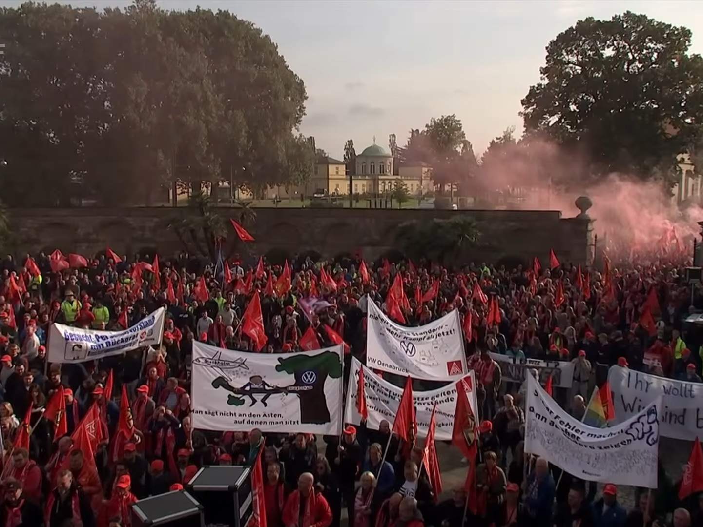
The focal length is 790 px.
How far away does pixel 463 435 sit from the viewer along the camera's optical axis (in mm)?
9102

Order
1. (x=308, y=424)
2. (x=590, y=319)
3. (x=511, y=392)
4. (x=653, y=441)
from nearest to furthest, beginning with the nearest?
1. (x=653, y=441)
2. (x=308, y=424)
3. (x=511, y=392)
4. (x=590, y=319)

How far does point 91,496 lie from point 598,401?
18.8 feet

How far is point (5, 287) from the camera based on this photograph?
64.2ft

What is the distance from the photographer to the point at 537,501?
26.5ft

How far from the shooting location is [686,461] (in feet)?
36.2

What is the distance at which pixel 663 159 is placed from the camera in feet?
128

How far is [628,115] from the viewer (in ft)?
130

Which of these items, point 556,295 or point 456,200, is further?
point 456,200

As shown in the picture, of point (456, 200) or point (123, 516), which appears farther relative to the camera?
point (456, 200)

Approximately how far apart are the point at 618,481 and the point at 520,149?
41293 millimetres

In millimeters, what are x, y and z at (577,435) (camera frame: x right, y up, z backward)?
(2368, -1810, -8253)

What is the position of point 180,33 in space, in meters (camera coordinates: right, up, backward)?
(-8.71, 11.75, -40.58)

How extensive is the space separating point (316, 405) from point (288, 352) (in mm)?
989

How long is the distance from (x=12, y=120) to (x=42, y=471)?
35.4m

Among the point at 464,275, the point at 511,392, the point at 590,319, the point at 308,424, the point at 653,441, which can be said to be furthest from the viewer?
the point at 464,275

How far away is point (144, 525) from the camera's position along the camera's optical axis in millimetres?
5599

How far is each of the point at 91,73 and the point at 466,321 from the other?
30862mm

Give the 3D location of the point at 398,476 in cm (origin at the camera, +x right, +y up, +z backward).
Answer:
(52, -235, -872)

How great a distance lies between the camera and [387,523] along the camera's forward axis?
25.7 feet

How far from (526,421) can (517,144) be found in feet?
146

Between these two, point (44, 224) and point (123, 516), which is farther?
point (44, 224)

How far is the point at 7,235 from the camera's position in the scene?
3417cm
